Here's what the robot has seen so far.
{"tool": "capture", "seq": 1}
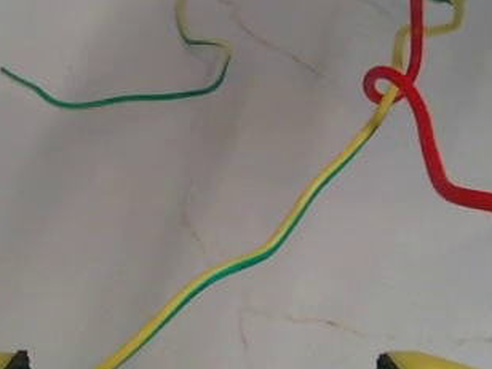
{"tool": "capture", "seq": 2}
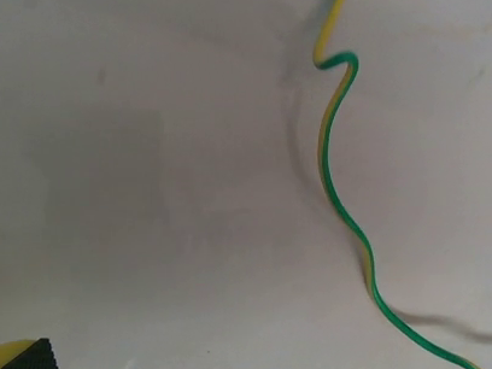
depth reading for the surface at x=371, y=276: 14.3 cm
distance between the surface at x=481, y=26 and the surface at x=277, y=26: 7.0 cm
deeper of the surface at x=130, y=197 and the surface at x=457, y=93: the surface at x=457, y=93
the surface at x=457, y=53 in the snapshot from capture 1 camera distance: 31.7 cm
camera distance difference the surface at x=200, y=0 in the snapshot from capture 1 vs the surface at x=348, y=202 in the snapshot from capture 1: 7.3 cm
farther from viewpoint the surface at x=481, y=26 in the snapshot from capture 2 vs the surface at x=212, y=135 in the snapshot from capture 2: the surface at x=481, y=26 in the snapshot from capture 2
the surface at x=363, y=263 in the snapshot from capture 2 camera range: 14.1 cm
